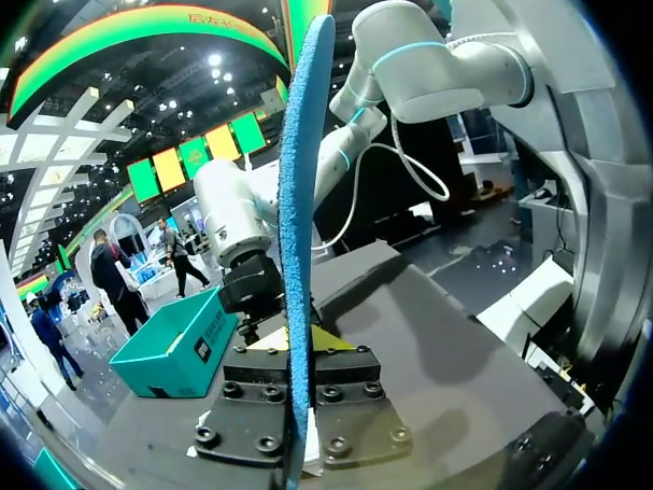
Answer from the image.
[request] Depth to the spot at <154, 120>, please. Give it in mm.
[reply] 4469 mm
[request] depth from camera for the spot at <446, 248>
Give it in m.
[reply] 2.209 m
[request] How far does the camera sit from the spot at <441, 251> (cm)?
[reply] 219.3 cm
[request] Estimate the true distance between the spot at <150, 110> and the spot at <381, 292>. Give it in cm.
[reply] 705.9 cm
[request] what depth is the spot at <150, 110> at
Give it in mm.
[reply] 3975 mm
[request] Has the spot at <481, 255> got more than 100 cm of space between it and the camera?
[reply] yes
